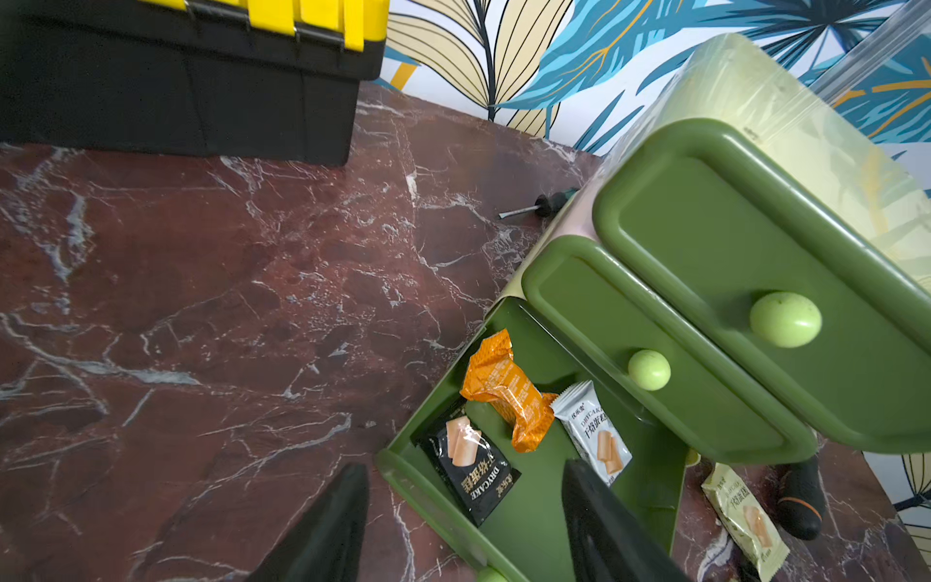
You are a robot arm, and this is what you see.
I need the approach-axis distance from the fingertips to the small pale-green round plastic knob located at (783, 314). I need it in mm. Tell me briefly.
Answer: 64 mm or so.
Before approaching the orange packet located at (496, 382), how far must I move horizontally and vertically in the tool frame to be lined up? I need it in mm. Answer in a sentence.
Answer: Move the gripper 26 mm to the right and 92 mm down.
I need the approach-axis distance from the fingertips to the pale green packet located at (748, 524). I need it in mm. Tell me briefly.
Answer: 119 mm or so.
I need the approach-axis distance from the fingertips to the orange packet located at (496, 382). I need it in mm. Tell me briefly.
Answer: 139 mm or so.
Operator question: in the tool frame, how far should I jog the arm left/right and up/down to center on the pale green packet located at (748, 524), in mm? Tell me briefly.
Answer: Shift 270 mm to the right and 237 mm down.
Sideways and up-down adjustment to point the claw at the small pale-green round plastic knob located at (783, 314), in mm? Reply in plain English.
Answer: 144 mm to the right and 13 mm up, then it's aligned.
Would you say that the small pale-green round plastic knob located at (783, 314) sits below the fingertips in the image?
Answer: No.
